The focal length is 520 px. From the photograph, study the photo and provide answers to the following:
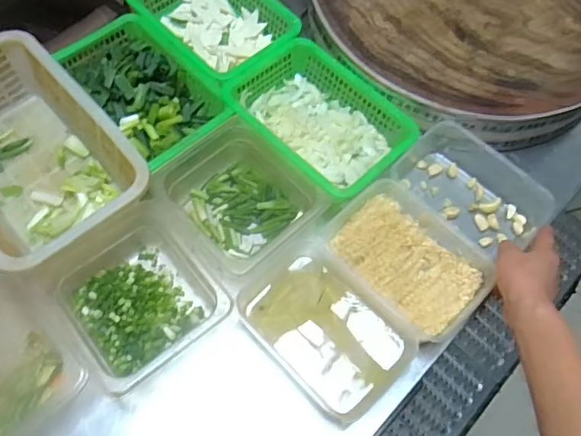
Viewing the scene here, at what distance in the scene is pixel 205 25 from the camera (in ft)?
2.491

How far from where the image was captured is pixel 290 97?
0.714 metres

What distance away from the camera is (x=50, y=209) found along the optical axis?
62.2 centimetres

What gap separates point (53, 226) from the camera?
60.7 cm

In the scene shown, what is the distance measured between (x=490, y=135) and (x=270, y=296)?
34.5 cm

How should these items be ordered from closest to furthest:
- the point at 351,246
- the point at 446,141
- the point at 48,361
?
the point at 48,361, the point at 351,246, the point at 446,141

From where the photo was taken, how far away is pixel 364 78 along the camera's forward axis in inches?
26.66

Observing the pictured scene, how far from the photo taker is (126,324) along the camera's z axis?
0.555 meters

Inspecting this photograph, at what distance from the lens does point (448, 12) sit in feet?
2.288

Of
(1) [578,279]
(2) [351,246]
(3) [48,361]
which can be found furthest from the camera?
(1) [578,279]

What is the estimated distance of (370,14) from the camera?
701mm

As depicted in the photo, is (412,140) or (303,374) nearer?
(303,374)

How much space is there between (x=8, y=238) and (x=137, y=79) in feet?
0.801

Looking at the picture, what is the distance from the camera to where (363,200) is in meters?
0.623

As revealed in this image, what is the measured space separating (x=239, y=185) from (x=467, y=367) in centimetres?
96.5

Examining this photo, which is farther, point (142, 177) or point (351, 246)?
point (351, 246)

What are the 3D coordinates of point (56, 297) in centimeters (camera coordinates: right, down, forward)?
(-24.8, 8.4, 55.4)

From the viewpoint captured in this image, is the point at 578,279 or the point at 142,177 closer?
the point at 142,177

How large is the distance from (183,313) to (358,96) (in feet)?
1.167

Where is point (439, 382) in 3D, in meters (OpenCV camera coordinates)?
(0.371, 0.409, 1.303)

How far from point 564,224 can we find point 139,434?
139.6 centimetres

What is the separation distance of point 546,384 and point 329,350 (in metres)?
0.225

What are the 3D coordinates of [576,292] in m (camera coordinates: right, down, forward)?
(0.804, 0.209, 1.469)
